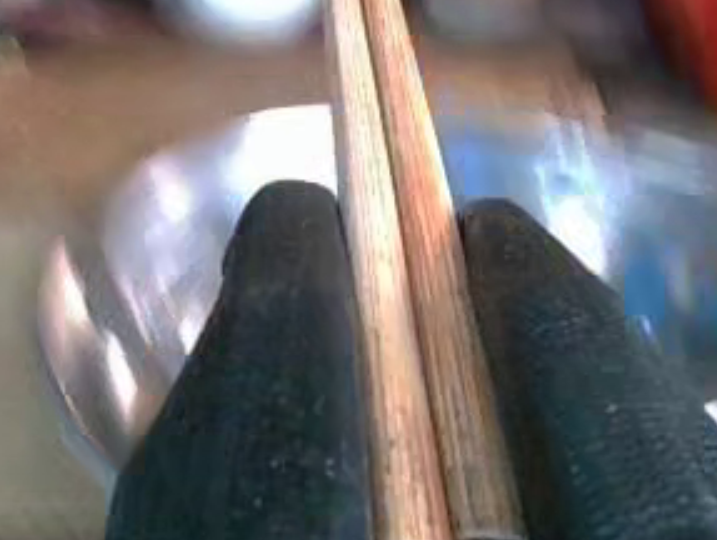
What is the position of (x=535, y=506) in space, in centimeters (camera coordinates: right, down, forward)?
(1.1, 1.5, 6.8)

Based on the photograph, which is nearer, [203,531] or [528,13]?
[203,531]

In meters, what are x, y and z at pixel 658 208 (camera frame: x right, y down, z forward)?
(0.068, -0.014, 0.235)

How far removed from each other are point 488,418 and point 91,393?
0.116 m

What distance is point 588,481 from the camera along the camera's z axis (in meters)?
0.064

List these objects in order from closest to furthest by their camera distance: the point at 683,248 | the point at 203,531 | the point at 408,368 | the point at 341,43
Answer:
the point at 203,531 → the point at 408,368 → the point at 341,43 → the point at 683,248

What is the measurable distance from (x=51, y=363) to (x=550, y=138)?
135 mm

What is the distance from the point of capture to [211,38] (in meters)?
0.515

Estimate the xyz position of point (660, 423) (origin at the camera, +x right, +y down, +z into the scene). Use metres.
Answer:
(0.019, 0.009, 0.067)

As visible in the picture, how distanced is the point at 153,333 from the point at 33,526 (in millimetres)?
40

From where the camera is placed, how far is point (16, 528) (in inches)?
7.40

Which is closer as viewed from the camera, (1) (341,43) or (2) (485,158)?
(1) (341,43)

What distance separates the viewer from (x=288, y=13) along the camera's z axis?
52.7cm

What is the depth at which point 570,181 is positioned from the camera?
24.2 centimetres

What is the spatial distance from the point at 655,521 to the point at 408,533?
0.016m

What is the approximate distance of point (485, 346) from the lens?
0.083m

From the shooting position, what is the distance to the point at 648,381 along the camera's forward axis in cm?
7.0

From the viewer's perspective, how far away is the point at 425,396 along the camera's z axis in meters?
0.081

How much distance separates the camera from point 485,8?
520mm

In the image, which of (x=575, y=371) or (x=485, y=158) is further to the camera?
(x=485, y=158)

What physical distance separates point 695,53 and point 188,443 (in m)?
0.420

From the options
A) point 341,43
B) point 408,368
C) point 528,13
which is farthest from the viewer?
point 528,13

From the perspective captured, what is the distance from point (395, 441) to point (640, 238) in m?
0.166
